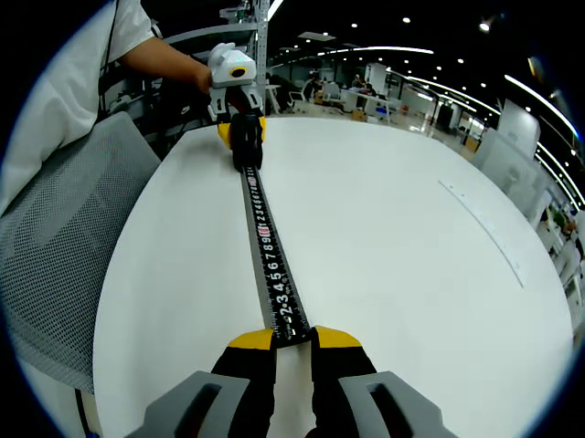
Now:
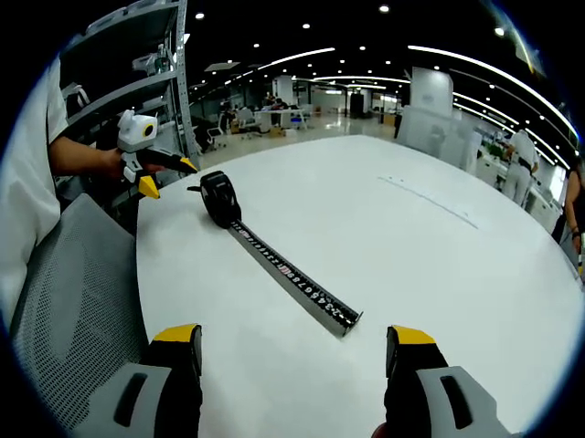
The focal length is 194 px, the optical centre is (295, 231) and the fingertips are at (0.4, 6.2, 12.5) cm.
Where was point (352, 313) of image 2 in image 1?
[303, 323]
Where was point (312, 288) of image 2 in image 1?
[278, 266]
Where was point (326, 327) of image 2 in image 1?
[264, 322]
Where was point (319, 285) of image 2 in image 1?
[288, 266]
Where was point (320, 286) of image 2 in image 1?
[288, 268]
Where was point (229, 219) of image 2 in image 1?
[247, 163]
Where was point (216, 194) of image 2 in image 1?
[241, 132]
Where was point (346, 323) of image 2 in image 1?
[287, 334]
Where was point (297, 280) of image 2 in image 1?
[269, 249]
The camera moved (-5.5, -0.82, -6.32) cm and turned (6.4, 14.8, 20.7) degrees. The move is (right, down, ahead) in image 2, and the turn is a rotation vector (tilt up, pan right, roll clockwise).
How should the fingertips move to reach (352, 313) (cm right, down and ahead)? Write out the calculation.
Same point in image 1: (303, 323)
Lens distortion: small
With the camera's turn undone = (303, 323) rotated by (-6.4, -14.8, -20.7) degrees = (291, 351)
Parallax in x = 291 - 352 = -61 px
Pixels from centre = 291 - 295 = -4 px
Depth = (focal length · move right - pixels from centre · move ahead) / parallax = (194 · (-5.5) - (-4) · (-6.32)) / (-61) = (-1067 - 25.28) / (-61) = -1092.28 / (-61) = 17.9 cm
Right of the camera ≈ 5.8 cm
Down from the camera ≈ 8.4 cm
Offset = (right, down, depth) - fingertips = (5.8, 8.4, 17.9) - (0.4, 6.2, 12.5) = (5.4, 2.2, 5.4) cm
Would the fingertips close on that exact spot? no
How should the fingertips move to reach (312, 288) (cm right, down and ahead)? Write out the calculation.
Same point in image 1: (278, 266)
Lens distortion: small
With the camera's turn undone = (278, 266) rotated by (-6.4, -14.8, -20.7) degrees = (244, 304)
Parallax in x = 244 - 312 = -68 px
Pixels from centre = 244 - 295 = -51 px
Depth = (focal length · move right - pixels from centre · move ahead) / parallax = (194 · (-5.5) - (-51) · (-6.32)) / (-68) = (-1067 - 322.32) / (-68) = -1389.32 / (-68) = 20.4 cm
Right of the camera ≈ 1.8 cm
Down from the camera ≈ 6.3 cm
Offset = (right, down, depth) - fingertips = (1.8, 6.3, 20.4) - (0.4, 6.2, 12.5) = (1.4, 0.1, 7.9) cm
Would the fingertips close on that exact spot? no
